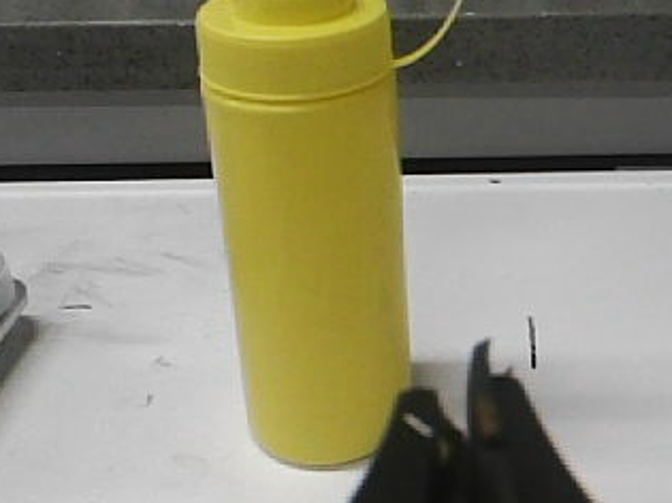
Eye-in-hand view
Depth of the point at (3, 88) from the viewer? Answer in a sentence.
It's roughly 591 millimeters from the lens.
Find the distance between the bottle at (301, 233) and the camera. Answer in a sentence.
The camera is 337 millimeters from the bottle at (301, 233).
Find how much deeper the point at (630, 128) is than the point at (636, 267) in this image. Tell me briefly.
Just about 84 millimeters.
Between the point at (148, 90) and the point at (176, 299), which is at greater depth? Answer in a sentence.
It's the point at (148, 90).
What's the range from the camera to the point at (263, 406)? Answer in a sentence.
I'd say 384 millimeters.
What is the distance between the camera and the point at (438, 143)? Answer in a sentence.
It's about 594 millimeters away.
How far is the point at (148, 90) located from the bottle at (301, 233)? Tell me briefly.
Looks like 284 millimeters.
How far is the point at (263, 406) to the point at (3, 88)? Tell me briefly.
About 296 millimeters.
